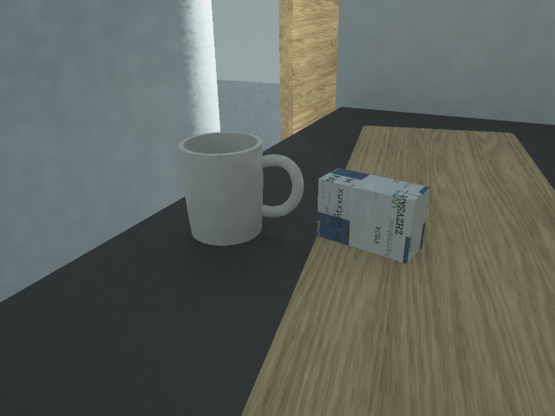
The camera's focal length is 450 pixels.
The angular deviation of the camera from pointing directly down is 66 deg.
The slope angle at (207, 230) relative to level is 86 deg.
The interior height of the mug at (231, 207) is 3 in.
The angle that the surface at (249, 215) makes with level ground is 87 deg.
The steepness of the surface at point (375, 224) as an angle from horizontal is 90 deg.
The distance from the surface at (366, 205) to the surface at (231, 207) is 4 in.
